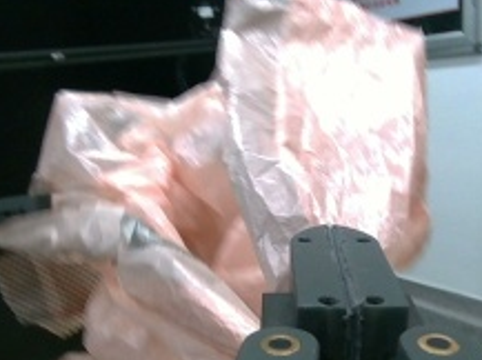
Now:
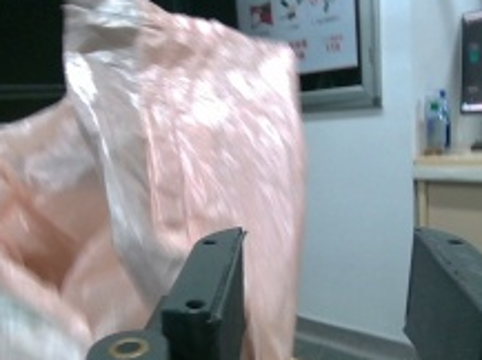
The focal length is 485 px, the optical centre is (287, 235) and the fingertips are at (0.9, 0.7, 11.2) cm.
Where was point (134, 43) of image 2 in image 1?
[283, 22]
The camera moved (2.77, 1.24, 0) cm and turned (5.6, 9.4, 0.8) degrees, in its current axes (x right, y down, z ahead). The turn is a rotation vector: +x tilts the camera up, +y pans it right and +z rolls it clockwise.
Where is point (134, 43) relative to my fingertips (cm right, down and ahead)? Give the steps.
Match in image 1: (283, 22)
Lens distortion: small
Corrected for the turn = (283, 22) rotated by (-5.6, -9.4, -0.8) degrees = (202, 74)
Shift in x = 202 - 134 = 68 px
Pixels from centre = 202 - 287 = -85 px
Depth = (focal length * move right - pixels from centre * move ahead) / shift = (485 * 2.77 - (-85) * 0) / 68 = (1343.45 - 0) / 68 = 1343.45 / 68 = 19.8 cm
Right of the camera = (x - centre x) * depth / focal length = (134 - 287) * 19.8 / 485 = -6.2 cm
Down from the camera = (y - centre y) * depth / focal length = (43 - 235) * 19.8 / 485 = -7.8 cm
Offset = (right, down, depth) - fingertips = (-6.2, -7.8, 19.8) - (0.9, 0.7, 11.2) = (-7.1, -8.5, 8.6) cm
If I closed now, would that point be between the fingertips? no
